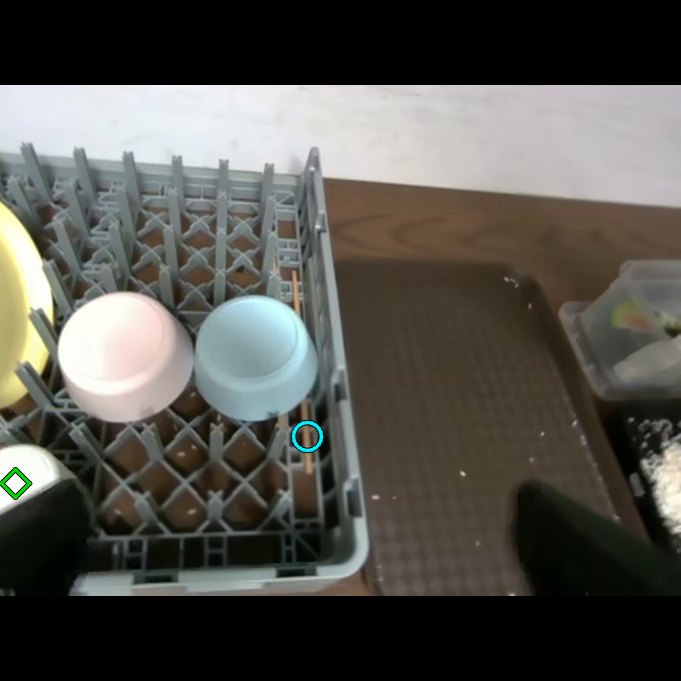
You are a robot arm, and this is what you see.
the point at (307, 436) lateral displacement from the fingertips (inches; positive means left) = -0.5
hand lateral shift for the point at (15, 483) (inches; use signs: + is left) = +7.2
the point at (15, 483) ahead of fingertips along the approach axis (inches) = 6.2
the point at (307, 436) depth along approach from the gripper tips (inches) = 11.5
